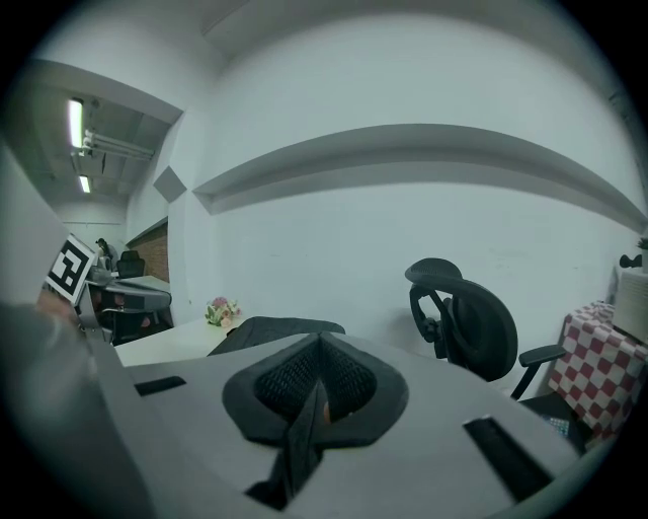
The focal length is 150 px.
Q: distance between the backpack at <268, 329> and the spot at <361, 238> in meters? Round it.
=> Approximately 0.45 m
Q: distance between the spot at <330, 188> and the spot at <261, 192> in meters? Round it.
=> Approximately 0.38 m
Q: distance between the spot at <273, 353> and the spot at <386, 251> in meters? Round it.
=> Approximately 0.56 m
Q: distance between the spot at <233, 229> and the spot at <316, 298> in meters? Round it.
=> Approximately 0.63 m
Less than 0.78 m from the camera: is that where the spot at <386, 251> is?
=> Yes
